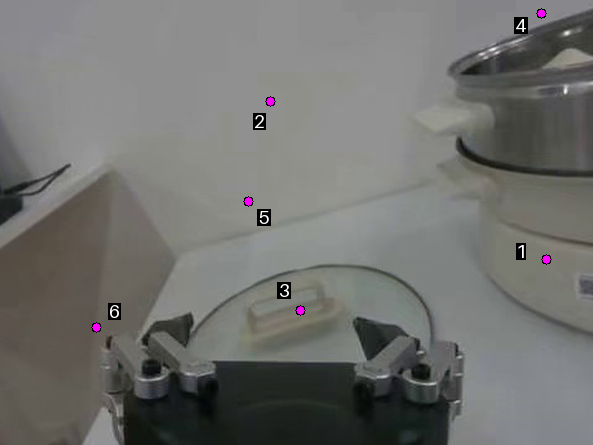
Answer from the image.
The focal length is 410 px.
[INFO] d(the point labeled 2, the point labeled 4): 41 cm
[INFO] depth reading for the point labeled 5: 73 cm
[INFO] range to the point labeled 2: 66 cm
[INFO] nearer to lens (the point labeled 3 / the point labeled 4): the point labeled 3
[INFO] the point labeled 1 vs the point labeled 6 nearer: the point labeled 1
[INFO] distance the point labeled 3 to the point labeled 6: 61 cm
